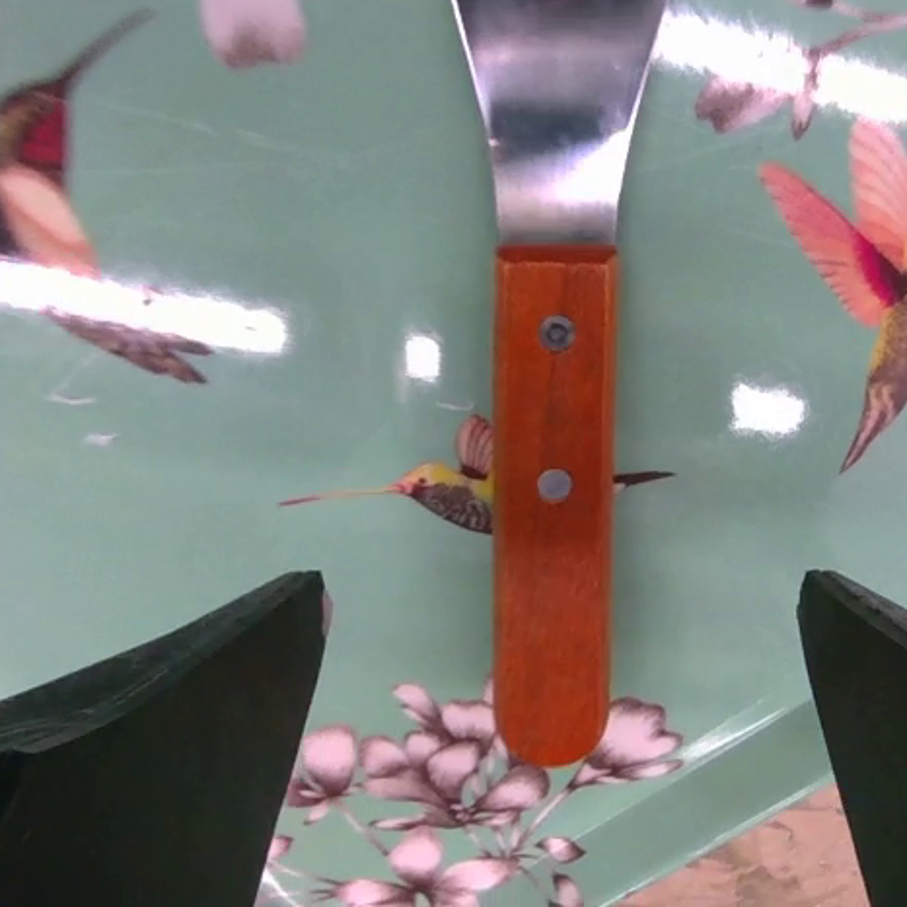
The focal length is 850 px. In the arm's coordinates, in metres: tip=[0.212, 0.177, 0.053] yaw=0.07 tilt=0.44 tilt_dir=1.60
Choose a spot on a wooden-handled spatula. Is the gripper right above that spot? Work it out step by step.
Wooden-handled spatula: at (555, 26)
Where the gripper would land: (556, 531)
Offset right in the picture ≈ 0.001 m
Offset up in the picture ≈ 0.093 m
Picture right, in the arm's axes = (cos(yaw), sin(yaw)) = (cos(0.07), sin(0.07)) = (0.998, 0.070)
Picture up, in the arm's axes = (-sin(yaw), cos(yaw)) = (-0.070, 0.998)
Move = offset right * picture right + offset up * picture up = 0.001 * (0.998, 0.070) + 0.093 * (-0.070, 0.998) = (-0.006, 0.093) m
New position = tip + move = (0.212, 0.177) + (-0.006, 0.093) = (0.206, 0.270) m
Length of the move = sqrt((-0.006)^2 + 0.093^2) = 0.093 m
Lined up (within 0.02 m)? 0.093 >= 0.02, so no
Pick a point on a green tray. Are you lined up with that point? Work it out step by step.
Green tray: at (4, 497)
Where the gripper would land: (556, 531)
Offset right in the picture ≈ -0.122 m
Offset up in the picture ≈ 0.001 m
Picture right, in the arm's axes = (cos(yaw), sin(yaw)) = (cos(0.07), sin(0.07)) = (0.998, 0.070)
Picture up, in the arm's axes = (-sin(yaw), cos(yaw)) = (-0.070, 0.998)
Move = offset right * picture right + offset up * picture up = -0.122 * (0.998, 0.070) + 0.001 * (-0.070, 0.998) = (-0.122, -0.008) m
New position = tip + move = (0.212, 0.177) + (-0.122, -0.008) = (0.090, 0.169) m
Length of the move = sqrt((-0.122)^2 + (-0.008)^2) = 0.122 m
Lined up (within 0.02 m)? 0.122 >= 0.02, so no
